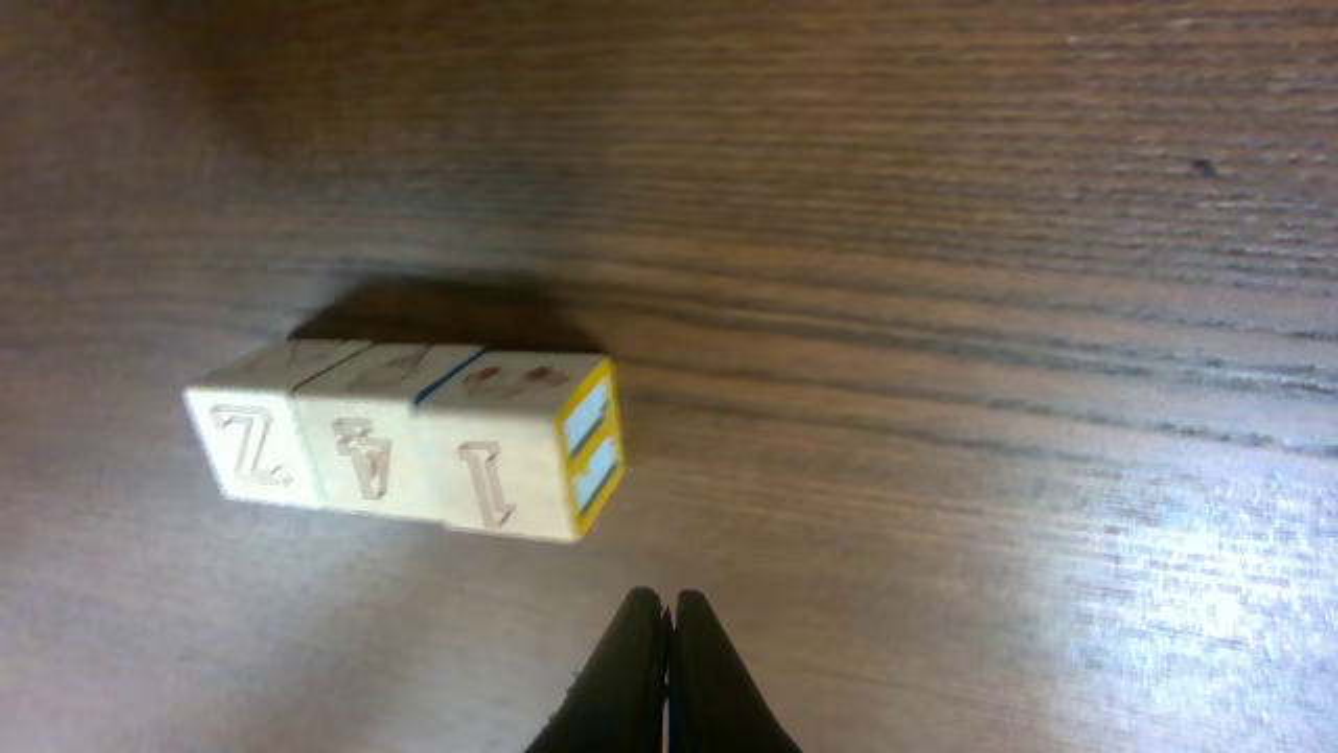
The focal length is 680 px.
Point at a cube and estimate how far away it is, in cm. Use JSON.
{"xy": [517, 427], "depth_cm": 12.7}
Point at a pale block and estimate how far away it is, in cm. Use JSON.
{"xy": [239, 404], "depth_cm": 14.5}
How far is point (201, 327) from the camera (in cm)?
18.2
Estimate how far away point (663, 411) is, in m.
0.151
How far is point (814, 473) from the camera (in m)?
0.147
